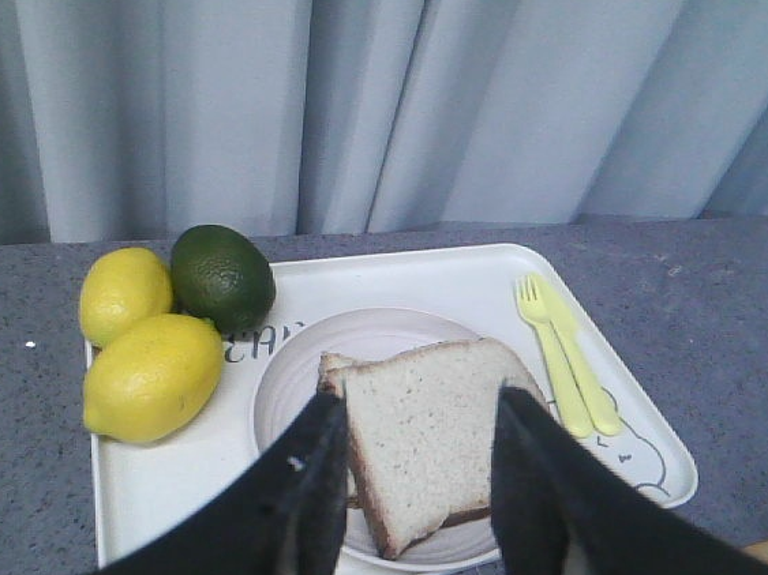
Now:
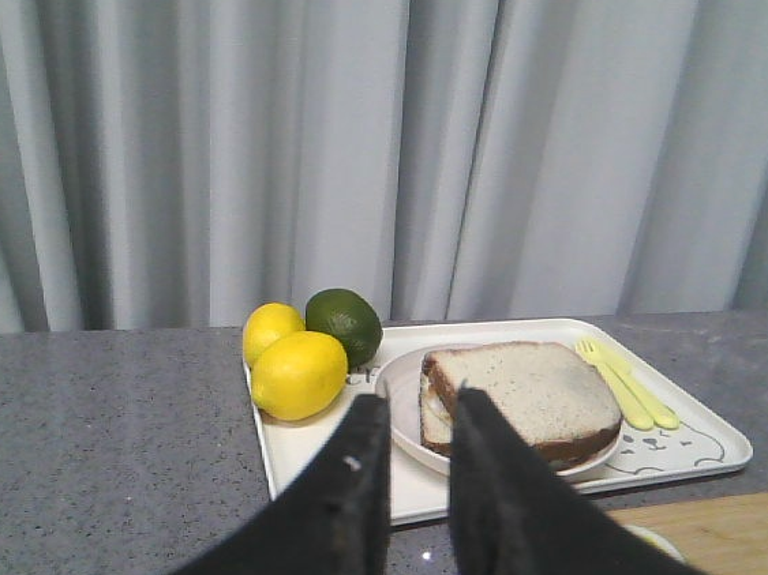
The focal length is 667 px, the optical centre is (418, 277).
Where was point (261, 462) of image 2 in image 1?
[94, 517]
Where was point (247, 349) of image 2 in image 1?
[86, 323]
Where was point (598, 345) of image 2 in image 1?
[543, 288]
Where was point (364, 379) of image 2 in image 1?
[250, 351]
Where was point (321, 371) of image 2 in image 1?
[179, 389]
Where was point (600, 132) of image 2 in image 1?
[599, 10]
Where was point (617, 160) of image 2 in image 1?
[612, 49]
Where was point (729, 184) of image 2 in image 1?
[741, 84]
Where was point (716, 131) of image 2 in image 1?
[746, 16]
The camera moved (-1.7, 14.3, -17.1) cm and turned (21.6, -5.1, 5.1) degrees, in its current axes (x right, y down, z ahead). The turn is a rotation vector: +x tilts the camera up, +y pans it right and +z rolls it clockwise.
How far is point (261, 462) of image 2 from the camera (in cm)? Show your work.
Same point in image 1: (94, 517)
Lens distortion: small
Corrected for the turn = (94, 517) rotated by (-21.6, 5.1, -5.1) degrees = (133, 879)
Shift in y = 879 - 462 = 417 px
Pixels from centre = 879 - 277 = 602 px
Depth = (focal length * move down - pixels from centre * move ahead) / shift = (667 * 14.3 - 602 * (-17.1)) / 417 = (9538.1 - (-10294.2)) / 417 = 19832.3 / 417 = 47.6 cm
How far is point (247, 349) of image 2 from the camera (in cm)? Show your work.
Same point in image 1: (86, 323)
Lens distortion: small
Corrected for the turn = (86, 323) rotated by (-21.6, 5.1, -5.1) degrees = (143, 618)
Shift in y = 618 - 349 = 269 px
Pixels from centre = 618 - 277 = 341 px
Depth = (focal length * move down - pixels from centre * move ahead) / shift = (667 * 14.3 - 341 * (-17.1)) / 269 = (9538.1 - (-5831.1)) / 269 = 15369.2 / 269 = 57.1 cm
